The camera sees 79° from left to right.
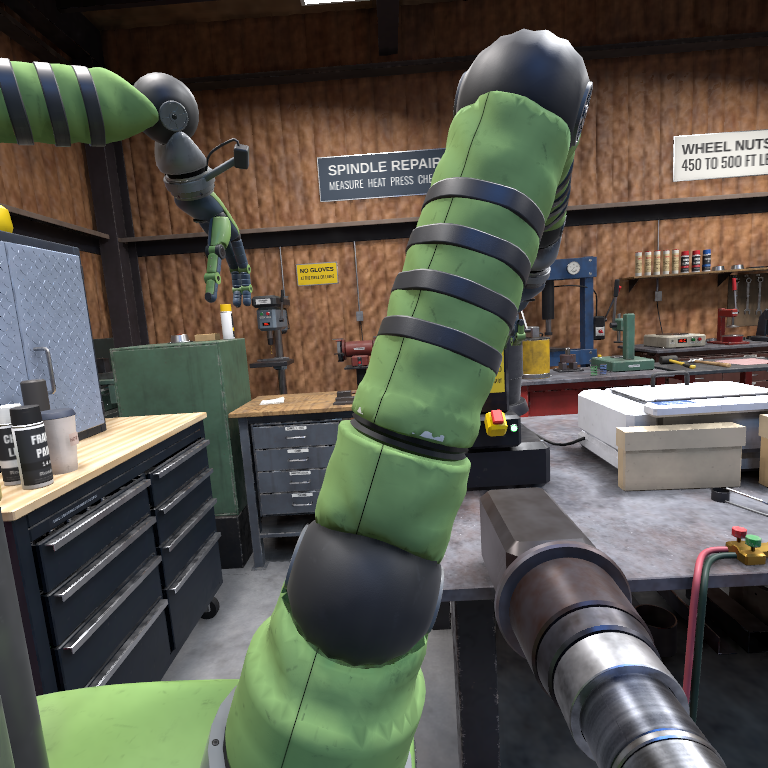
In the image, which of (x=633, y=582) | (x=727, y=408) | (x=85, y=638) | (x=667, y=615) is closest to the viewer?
(x=633, y=582)

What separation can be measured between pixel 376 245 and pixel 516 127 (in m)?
4.503

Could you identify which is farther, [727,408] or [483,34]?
[483,34]

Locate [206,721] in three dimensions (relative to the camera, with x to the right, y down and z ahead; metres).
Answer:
(-0.174, 0.331, 0.456)

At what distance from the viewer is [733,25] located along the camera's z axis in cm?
433.4

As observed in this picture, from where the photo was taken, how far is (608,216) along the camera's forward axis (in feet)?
15.024

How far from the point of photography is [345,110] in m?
4.493

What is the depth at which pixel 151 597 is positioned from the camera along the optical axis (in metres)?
1.545

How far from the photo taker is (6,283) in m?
1.365

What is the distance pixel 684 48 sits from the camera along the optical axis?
169.49 inches

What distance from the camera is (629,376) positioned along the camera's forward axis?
9.126ft

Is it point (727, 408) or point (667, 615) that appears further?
point (667, 615)

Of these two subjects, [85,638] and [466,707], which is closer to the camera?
[466,707]

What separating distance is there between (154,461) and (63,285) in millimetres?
682

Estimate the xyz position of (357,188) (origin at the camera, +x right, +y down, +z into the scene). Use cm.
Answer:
(-26.1, -192.7, 457.7)

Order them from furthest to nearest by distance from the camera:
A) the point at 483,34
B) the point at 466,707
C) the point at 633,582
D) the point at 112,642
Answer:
the point at 483,34, the point at 112,642, the point at 466,707, the point at 633,582

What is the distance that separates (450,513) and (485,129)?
277 mm

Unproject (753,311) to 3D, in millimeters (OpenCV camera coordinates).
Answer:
(3726, -731, 4683)

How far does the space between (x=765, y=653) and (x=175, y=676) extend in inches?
80.59

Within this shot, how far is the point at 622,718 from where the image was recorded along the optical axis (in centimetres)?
39.3

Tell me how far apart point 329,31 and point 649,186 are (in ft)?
11.216

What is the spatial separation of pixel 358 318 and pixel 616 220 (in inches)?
107.37

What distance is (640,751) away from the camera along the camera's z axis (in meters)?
0.365
